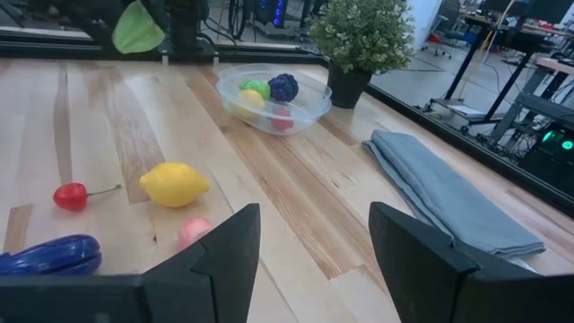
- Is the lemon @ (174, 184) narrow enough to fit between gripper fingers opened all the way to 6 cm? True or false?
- True.
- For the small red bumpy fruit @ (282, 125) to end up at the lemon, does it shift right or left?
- Left.
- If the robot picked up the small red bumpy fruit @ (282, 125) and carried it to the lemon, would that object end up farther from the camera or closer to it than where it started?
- Closer.
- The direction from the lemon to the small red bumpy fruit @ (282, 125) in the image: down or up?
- Up.
